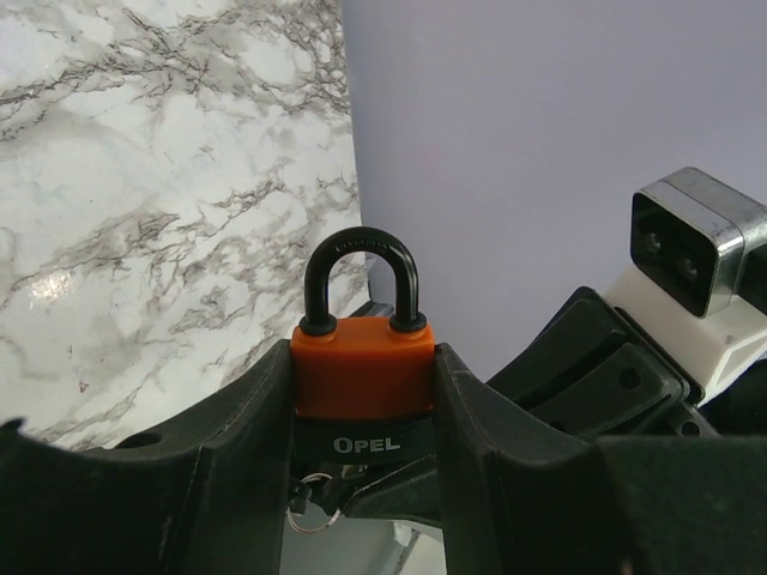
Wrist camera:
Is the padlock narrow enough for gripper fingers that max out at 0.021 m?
No.

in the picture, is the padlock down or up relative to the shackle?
Down.

